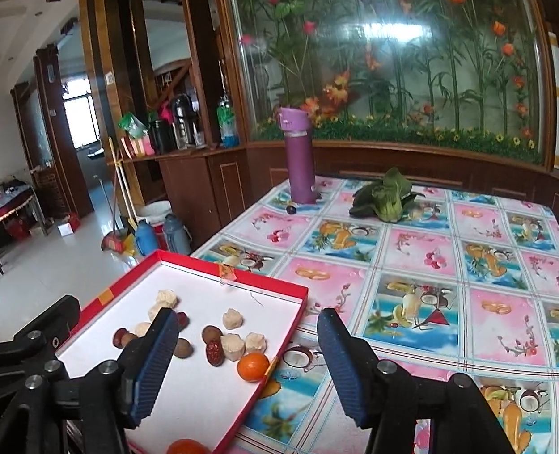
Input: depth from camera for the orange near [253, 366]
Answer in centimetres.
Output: approximately 23.6cm
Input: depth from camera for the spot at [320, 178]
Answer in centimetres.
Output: approximately 79.6cm
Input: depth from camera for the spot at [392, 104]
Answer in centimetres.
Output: approximately 123.0cm
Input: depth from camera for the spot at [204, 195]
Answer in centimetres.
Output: approximately 165.3cm
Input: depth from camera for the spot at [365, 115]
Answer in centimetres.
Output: approximately 132.2cm
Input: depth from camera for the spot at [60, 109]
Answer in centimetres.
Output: approximately 243.2cm
